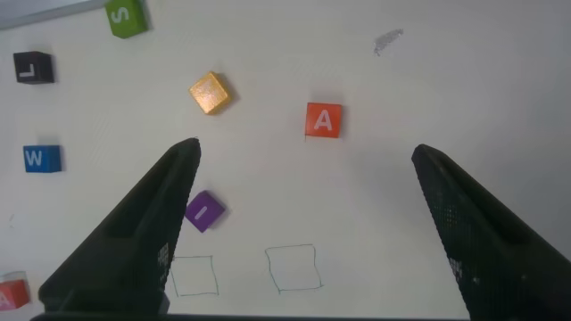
What does the square at pixel (209, 93) measure across (millimeters)? Just the number. 29
Estimate the distance that separates the square at pixel (209, 93) and the light blue block at pixel (42, 156). Answer in millimeters. Just the number. 200
Give me the range from the camera to the square at pixel (209, 93). Answer in millimeters. Just the number. 269
